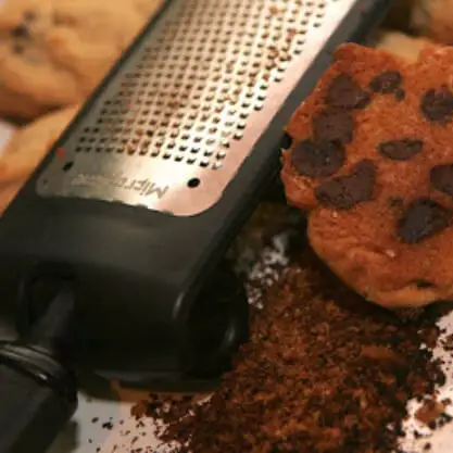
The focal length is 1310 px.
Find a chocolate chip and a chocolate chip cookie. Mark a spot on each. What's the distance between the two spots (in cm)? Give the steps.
Chocolate chip: at (349, 187), depth ≈ 35.6 cm
Chocolate chip cookie: at (412, 173), depth ≈ 35.5 cm
Gap across the image ≈ 1.7 cm
Depth gap = 35.6 - 35.5 = 0.1 cm
Total distance = sqrt(gap across the image^2 + depth gap^2) = sqrt(1.7^2 + 0.1^2) = 1.7 cm
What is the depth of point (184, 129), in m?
0.387
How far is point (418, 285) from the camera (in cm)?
35.2
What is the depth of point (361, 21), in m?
0.399
